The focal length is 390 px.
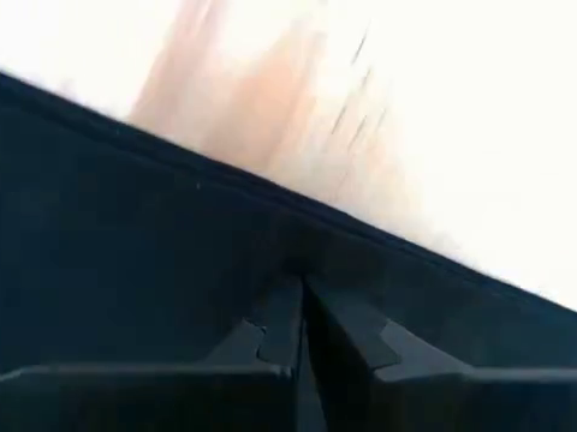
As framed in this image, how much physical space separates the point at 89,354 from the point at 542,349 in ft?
0.42

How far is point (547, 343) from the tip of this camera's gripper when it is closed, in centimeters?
7.8

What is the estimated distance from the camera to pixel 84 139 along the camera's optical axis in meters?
0.08

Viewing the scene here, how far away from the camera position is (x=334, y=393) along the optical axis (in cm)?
6.8

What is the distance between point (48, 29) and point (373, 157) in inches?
2.93

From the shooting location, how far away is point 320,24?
84 mm

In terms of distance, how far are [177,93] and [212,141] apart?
12mm

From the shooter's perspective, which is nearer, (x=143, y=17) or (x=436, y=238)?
(x=143, y=17)

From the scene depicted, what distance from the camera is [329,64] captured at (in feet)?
0.28

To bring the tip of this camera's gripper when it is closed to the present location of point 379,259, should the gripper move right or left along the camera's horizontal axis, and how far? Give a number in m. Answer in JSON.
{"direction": "right", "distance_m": 0.022}

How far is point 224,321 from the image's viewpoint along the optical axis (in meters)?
0.10

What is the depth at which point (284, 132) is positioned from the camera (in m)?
0.09

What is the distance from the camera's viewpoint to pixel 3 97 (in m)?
0.07

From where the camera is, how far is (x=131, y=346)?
0.308 ft

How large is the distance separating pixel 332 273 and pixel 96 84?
0.07 m

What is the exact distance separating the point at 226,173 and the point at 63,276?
45 mm

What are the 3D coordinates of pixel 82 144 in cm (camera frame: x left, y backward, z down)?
(4.4, -7.9, -1.5)

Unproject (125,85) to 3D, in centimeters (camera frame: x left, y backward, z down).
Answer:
(3.4, -7.8, -2.7)

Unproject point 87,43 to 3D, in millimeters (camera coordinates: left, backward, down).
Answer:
(41, -75, -35)

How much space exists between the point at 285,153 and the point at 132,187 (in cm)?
3.5

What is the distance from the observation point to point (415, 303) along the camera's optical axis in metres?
0.11

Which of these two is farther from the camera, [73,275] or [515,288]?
[515,288]

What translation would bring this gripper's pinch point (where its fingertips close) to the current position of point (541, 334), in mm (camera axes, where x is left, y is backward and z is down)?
(-72, -8, 14)
